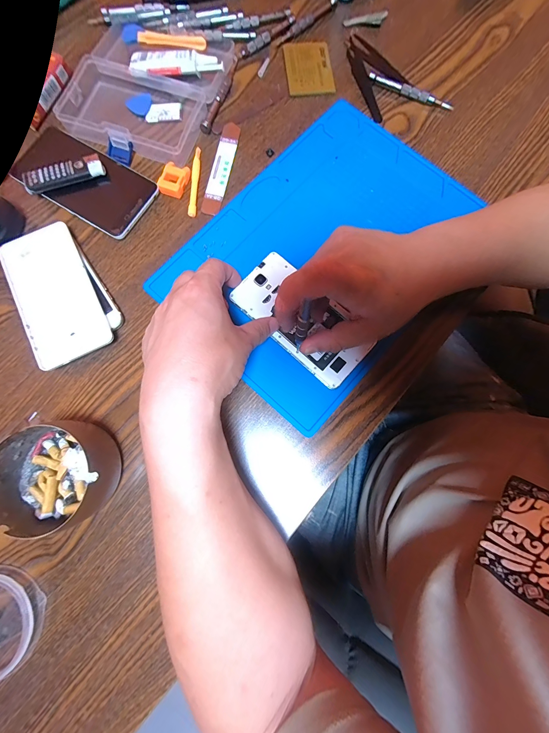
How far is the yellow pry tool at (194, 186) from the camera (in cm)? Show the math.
Opposite edges: (197, 146), (191, 217)
Real size across the view ≈ 7.9 cm
Apparent size = sqrt((197 - 191)^2 + (217 - 146)^2) = 71 px
Focal length ≈ 300 px
Depth = focal length * real size / apparent size = 300 * 7.9 / 71 = 33.4 cm
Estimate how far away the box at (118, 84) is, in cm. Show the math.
Opposite edges: (72, 74), (206, 111)
Real size across the view ≈ 16.1 cm
Apparent size = sqrt((206 - 72)^2 + (111 - 74)^2) = 139 px
Depth = focal length * real size / apparent size = 300 * 16.1 / 139 = 34.7 cm
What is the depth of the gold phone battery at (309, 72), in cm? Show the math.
Opposite edges: (308, 41), (308, 96)
Real size across the view ≈ 6.6 cm
Apparent size = 96 - 41 = 55 px
Depth = focal length * real size / apparent size = 300 * 6.6 / 55 = 36.0 cm
